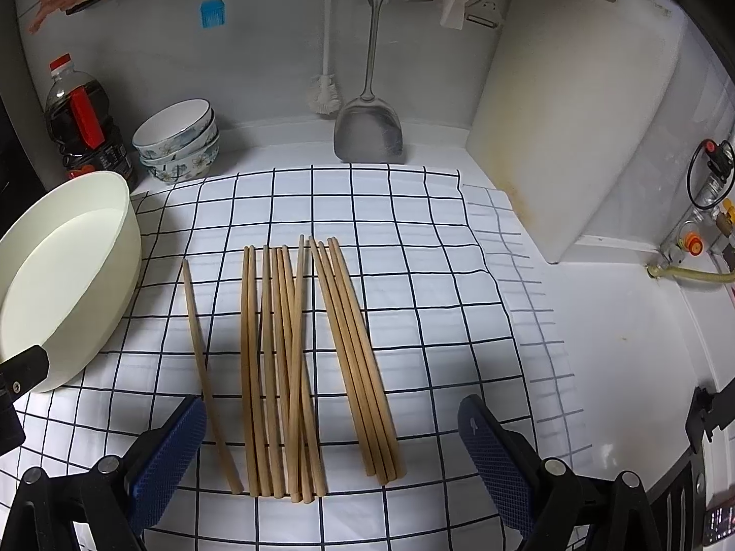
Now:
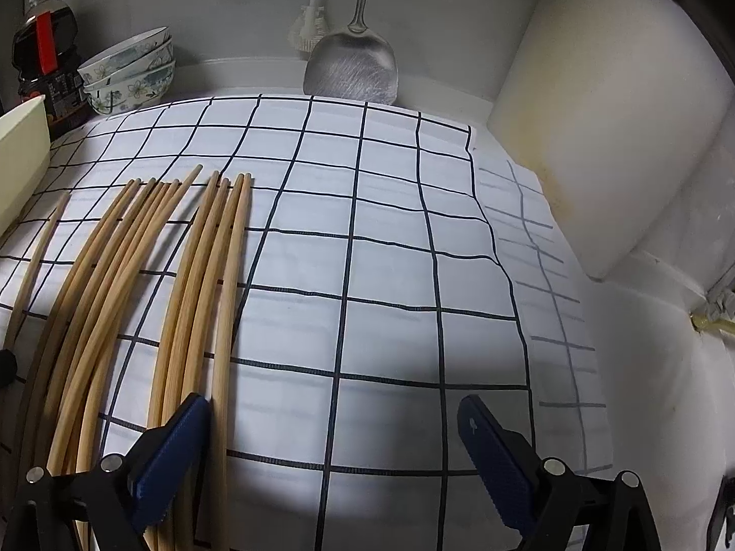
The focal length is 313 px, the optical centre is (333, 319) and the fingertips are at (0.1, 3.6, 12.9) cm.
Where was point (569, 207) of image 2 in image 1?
[532, 214]
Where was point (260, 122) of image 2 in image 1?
[320, 190]
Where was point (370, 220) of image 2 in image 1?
[414, 259]
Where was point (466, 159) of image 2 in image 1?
[459, 197]
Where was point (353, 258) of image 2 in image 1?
[413, 286]
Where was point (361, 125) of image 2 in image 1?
[388, 184]
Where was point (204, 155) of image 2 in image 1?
[290, 221]
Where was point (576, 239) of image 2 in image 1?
[538, 236]
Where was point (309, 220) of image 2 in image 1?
[382, 265]
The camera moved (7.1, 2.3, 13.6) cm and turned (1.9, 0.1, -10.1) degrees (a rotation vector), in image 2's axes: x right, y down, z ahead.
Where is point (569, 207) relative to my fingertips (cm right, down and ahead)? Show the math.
Same point in image 1: (532, 214)
Lens distortion: too large to triangulate
Estimated depth ≈ 20.6 cm
Right of the camera ≈ 21.1 cm
Down from the camera ≈ -10.0 cm
From the fingertips = (right, down, depth) - fingertips = (21.1, -10.0, 20.6) - (0.1, 3.6, 12.9) = (21.0, -13.6, 7.7) cm
If I closed now, would that point be between the fingertips? no
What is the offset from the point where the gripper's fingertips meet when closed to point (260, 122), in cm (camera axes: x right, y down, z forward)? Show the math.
Same point in image 1: (320, 190)
Lens distortion: too large to triangulate
Estimated depth ≈ 21.9 cm
Right of the camera ≈ -6.1 cm
Down from the camera ≈ -16.4 cm
From the fingertips = (right, down, depth) - fingertips = (-6.1, -16.4, 21.9) - (0.1, 3.6, 12.9) = (-6.2, -20.0, 9.0) cm
If I closed now, would that point be between the fingertips? no
